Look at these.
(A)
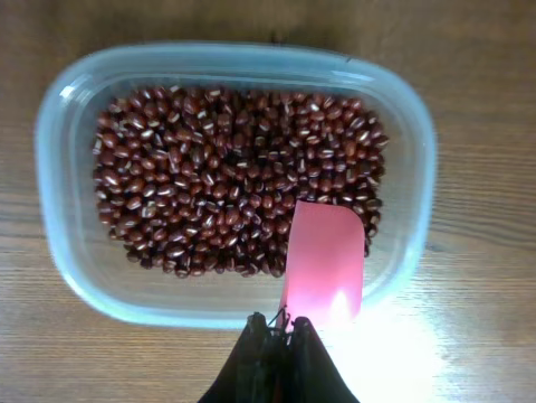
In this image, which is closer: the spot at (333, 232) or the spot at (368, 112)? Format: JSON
{"answer": "spot at (333, 232)"}

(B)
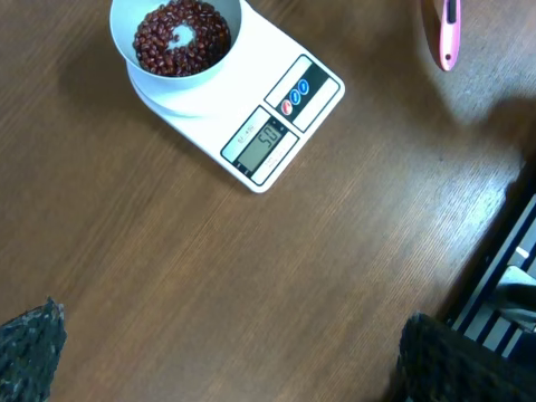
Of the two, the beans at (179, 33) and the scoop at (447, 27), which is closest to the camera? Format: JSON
{"answer": "beans"}

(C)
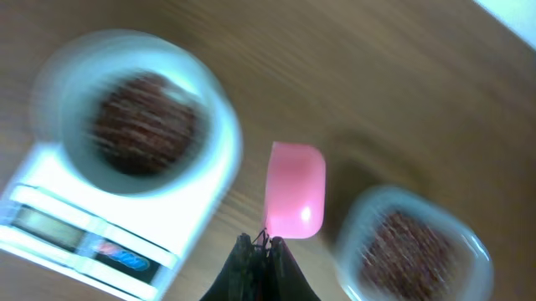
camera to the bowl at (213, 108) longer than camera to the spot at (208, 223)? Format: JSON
{"answer": false}

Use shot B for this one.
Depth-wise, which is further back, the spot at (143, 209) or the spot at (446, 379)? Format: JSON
{"answer": "spot at (143, 209)"}

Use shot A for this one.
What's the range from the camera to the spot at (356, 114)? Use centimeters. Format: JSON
{"answer_cm": 16.8}

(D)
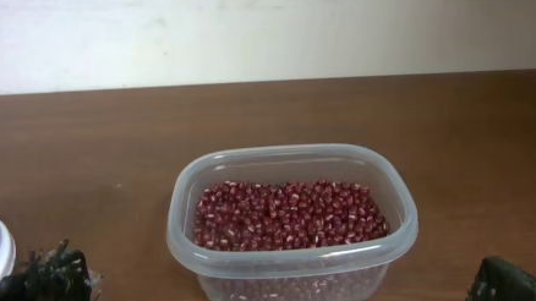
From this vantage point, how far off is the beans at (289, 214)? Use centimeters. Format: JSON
{"answer_cm": 29.7}

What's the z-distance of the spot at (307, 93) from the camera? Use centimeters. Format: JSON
{"answer_cm": 58.5}

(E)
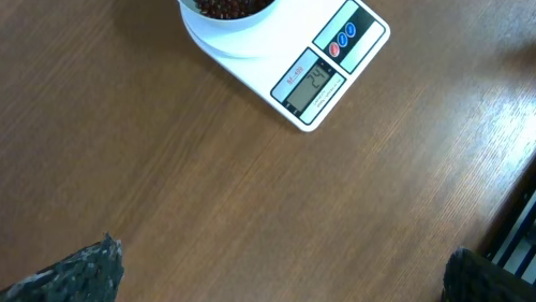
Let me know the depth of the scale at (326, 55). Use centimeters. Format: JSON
{"answer_cm": 37.4}

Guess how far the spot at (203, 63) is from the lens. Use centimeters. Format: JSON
{"answer_cm": 40.2}

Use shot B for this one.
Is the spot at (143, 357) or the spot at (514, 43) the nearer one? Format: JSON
{"answer": "spot at (143, 357)"}

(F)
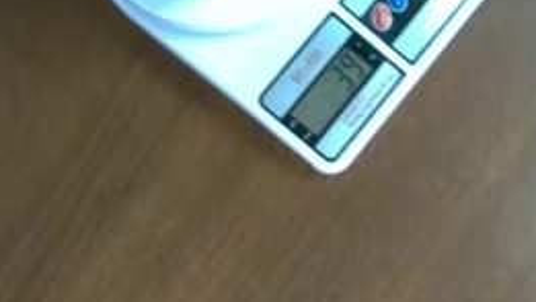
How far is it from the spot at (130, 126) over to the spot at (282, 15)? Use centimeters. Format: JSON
{"answer_cm": 11.0}

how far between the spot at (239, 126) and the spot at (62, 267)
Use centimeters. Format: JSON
{"answer_cm": 13.1}

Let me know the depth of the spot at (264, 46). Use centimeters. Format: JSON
{"answer_cm": 37.9}

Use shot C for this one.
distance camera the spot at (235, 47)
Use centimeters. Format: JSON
{"answer_cm": 30.5}

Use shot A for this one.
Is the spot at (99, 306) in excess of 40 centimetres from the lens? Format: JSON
{"answer": false}

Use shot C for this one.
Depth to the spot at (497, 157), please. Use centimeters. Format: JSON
{"answer_cm": 39.2}

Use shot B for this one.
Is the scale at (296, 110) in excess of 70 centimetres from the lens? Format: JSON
{"answer": false}

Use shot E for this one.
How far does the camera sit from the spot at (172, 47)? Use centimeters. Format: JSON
{"answer_cm": 40.7}

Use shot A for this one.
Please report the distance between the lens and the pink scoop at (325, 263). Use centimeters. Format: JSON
{"answer_cm": 10.6}

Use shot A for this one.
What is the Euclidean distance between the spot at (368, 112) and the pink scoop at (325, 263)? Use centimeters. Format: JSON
{"answer_cm": 9.0}

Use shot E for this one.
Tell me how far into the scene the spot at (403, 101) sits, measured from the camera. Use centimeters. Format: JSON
{"answer_cm": 38.4}

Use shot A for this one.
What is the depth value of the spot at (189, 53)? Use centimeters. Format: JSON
{"answer_cm": 13.5}

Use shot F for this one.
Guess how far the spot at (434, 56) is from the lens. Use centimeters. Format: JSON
{"answer_cm": 38.6}

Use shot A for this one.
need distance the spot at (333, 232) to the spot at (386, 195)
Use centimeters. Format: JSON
{"answer_cm": 7.7}

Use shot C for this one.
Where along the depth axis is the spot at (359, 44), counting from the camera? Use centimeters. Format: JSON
{"answer_cm": 34.3}

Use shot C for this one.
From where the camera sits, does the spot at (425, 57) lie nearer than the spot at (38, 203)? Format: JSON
{"answer": false}

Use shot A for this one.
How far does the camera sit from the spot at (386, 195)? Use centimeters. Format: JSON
{"answer_cm": 17.5}

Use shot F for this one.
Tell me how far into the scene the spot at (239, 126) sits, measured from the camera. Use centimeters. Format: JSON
{"answer_cm": 39.6}

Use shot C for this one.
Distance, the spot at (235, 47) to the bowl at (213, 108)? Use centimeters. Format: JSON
{"answer_cm": 10.7}

